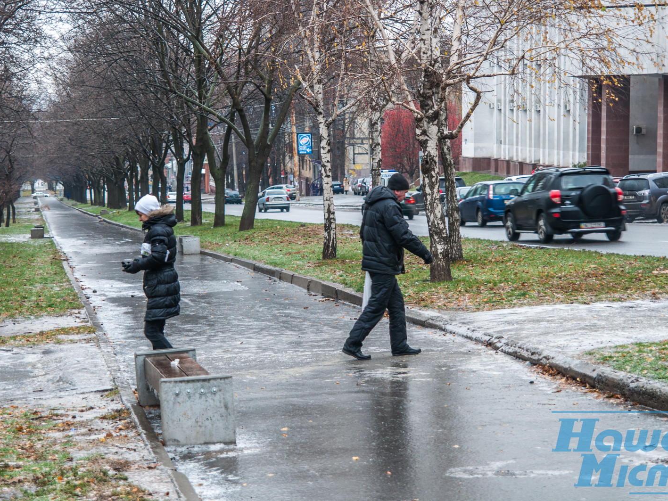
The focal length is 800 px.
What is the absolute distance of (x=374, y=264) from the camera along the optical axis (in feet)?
26.1

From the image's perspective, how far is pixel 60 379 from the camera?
7.39 meters

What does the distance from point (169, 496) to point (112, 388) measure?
111 inches

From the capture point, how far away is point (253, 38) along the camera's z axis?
21092 millimetres

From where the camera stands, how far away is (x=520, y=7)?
12.5 meters

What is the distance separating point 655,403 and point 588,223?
1414 cm

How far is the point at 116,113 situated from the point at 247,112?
20651 mm

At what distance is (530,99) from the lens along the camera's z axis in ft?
189

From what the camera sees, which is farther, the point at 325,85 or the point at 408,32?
the point at 325,85

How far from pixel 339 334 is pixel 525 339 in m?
2.37

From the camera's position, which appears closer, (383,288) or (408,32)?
(383,288)

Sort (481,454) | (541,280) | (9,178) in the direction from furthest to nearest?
(9,178)
(541,280)
(481,454)

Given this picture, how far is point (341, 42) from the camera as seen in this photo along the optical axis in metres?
14.5

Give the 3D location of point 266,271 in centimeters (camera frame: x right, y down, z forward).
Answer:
(-140, 44, 1669)

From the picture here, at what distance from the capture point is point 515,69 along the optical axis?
43.8 feet

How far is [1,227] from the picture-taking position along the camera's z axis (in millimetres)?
43302

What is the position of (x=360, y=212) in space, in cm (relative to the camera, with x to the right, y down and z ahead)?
(147, -213, 4483)

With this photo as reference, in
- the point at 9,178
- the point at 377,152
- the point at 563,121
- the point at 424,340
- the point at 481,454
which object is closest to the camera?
the point at 481,454

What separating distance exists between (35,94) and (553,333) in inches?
1072

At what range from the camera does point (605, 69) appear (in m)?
16.5

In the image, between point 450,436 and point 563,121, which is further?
point 563,121

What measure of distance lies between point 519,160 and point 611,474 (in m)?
61.9

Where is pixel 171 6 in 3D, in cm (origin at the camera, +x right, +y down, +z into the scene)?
(-530, -796, 2628)
